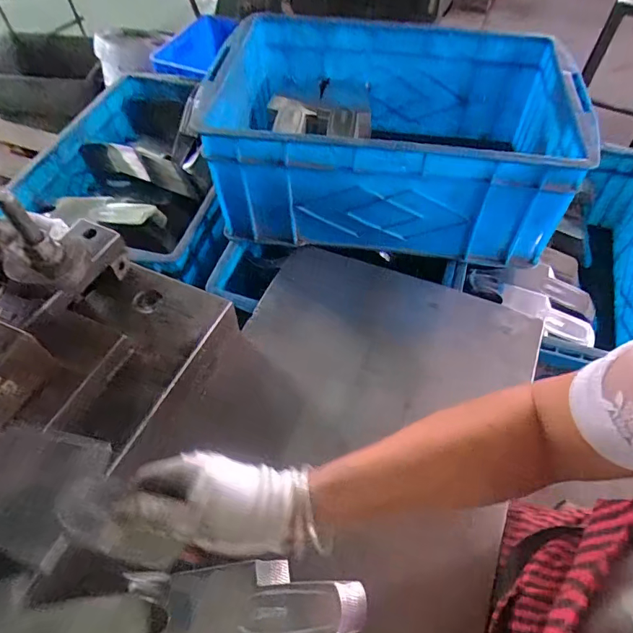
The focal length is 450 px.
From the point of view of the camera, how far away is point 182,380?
0.48 m

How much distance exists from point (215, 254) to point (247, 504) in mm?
482

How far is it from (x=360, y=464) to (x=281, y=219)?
38.3 centimetres

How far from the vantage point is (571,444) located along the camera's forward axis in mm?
300

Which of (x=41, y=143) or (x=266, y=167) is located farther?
(x=41, y=143)

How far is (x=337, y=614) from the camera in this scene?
1.169 feet

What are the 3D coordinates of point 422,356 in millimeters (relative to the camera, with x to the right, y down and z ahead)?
(132, 50, 542)

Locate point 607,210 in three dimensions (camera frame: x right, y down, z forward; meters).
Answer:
(0.553, -0.201, 0.816)

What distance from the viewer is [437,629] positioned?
1.307 ft

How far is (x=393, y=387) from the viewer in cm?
52.0

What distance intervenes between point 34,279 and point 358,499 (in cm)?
35.8

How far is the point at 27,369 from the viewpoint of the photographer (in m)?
0.42

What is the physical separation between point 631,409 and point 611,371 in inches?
1.15

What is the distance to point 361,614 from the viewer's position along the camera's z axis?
1.246 feet

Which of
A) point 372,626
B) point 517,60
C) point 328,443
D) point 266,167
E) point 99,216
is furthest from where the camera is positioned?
point 99,216

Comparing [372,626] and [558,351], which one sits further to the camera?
[558,351]

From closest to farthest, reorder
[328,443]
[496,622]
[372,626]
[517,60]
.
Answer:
[496,622]
[372,626]
[328,443]
[517,60]

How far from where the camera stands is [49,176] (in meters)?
0.80

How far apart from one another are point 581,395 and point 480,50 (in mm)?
587

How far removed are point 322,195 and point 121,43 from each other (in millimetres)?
1474

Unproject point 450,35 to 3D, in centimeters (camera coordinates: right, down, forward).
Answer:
(19.3, -40.0, 64.2)

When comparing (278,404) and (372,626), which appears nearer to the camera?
(372,626)

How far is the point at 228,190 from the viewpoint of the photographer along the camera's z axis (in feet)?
1.91
